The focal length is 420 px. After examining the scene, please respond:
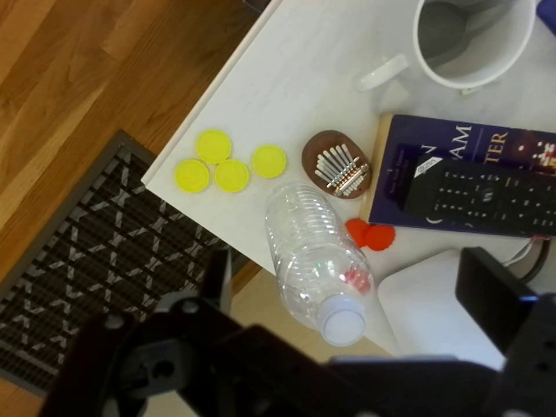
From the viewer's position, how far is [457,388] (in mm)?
87

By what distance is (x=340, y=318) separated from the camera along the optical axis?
232mm

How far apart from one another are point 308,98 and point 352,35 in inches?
2.51

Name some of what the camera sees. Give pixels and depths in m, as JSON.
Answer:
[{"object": "bottle", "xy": [308, 249], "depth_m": 0.271}, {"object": "remote", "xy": [496, 194], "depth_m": 0.378}, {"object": "book", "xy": [397, 139], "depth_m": 0.376}, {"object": "thumb piano", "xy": [337, 165], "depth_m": 0.385}]

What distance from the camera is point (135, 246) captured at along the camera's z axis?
1.154 m

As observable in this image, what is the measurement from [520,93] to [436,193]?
13.5 centimetres

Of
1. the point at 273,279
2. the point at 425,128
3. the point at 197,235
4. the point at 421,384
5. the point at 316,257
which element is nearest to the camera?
the point at 421,384

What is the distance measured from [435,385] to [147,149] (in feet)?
3.348

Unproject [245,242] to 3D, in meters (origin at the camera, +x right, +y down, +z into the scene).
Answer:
(-0.033, 0.034, 0.428)

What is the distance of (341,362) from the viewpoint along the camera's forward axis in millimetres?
95

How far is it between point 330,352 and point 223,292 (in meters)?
0.635

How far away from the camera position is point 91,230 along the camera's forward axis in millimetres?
1119

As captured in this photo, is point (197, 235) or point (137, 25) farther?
point (197, 235)

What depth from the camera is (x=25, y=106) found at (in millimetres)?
967

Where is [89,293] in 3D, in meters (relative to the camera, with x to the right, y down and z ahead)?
(-0.537, 0.242, 1.196)

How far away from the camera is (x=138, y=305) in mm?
1231

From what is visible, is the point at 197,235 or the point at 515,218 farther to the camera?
the point at 197,235

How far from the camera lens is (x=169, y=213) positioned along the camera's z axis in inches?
44.38
